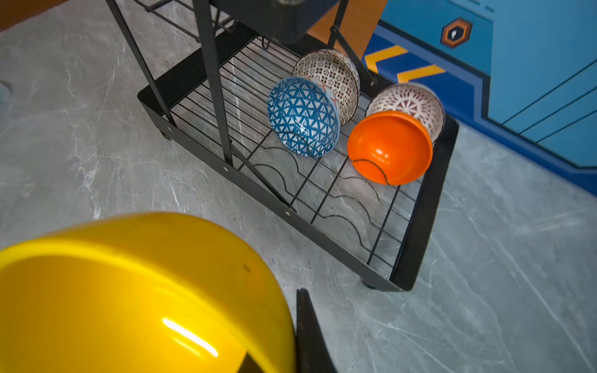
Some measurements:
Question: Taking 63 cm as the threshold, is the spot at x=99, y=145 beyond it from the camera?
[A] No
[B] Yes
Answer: A

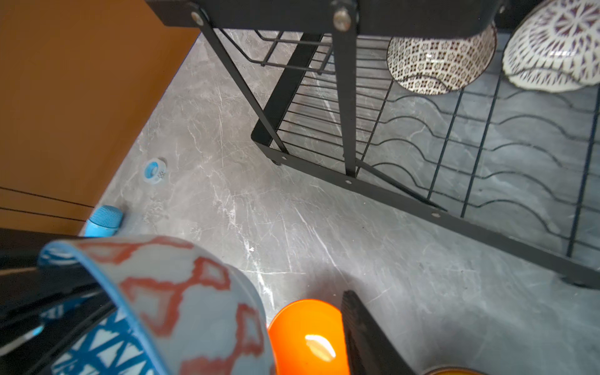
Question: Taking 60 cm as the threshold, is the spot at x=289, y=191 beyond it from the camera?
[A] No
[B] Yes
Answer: A

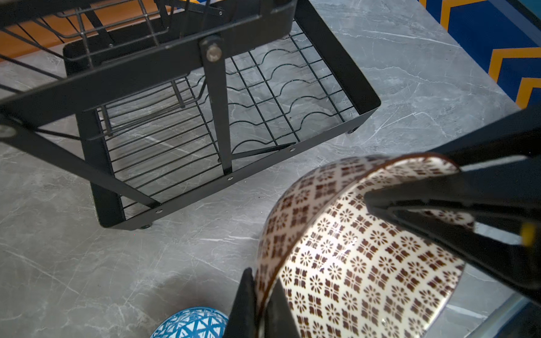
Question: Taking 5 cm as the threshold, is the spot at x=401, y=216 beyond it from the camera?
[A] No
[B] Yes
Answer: B

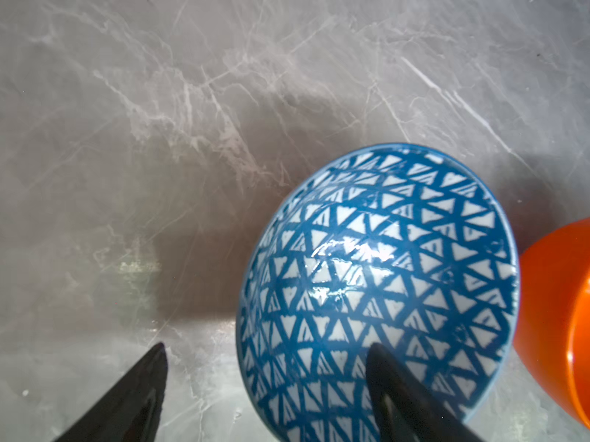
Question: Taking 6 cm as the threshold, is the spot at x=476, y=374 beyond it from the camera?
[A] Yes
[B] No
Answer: A

